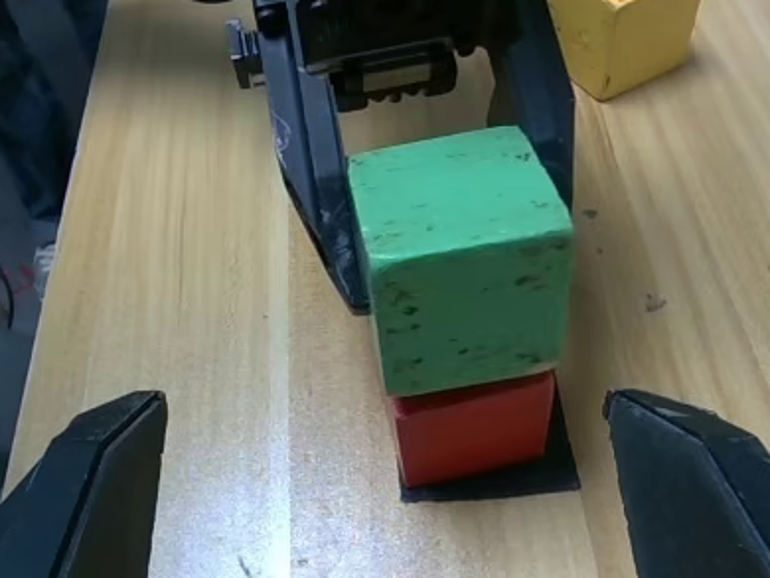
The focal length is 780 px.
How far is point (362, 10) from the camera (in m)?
0.186
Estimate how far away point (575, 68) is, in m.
0.287
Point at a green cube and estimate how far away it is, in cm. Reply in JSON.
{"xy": [466, 229], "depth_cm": 14.5}
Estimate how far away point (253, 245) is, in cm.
27.4
